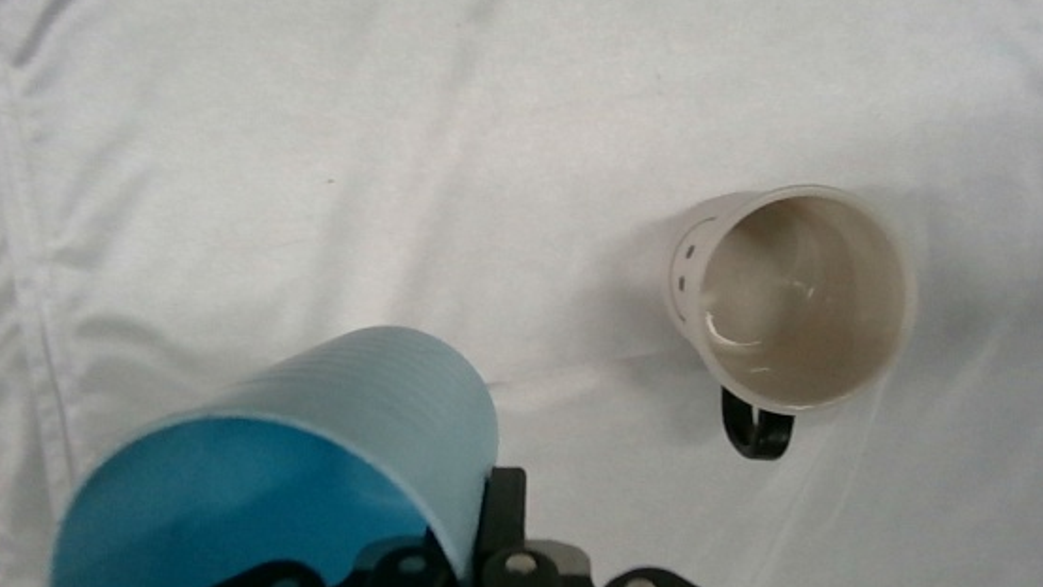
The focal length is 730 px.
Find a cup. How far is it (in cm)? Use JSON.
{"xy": [791, 291], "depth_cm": 38.3}
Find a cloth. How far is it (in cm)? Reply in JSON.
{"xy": [291, 70], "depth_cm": 37.1}
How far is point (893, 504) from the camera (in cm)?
39.8
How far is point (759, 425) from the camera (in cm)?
32.7
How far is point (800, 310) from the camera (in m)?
0.38
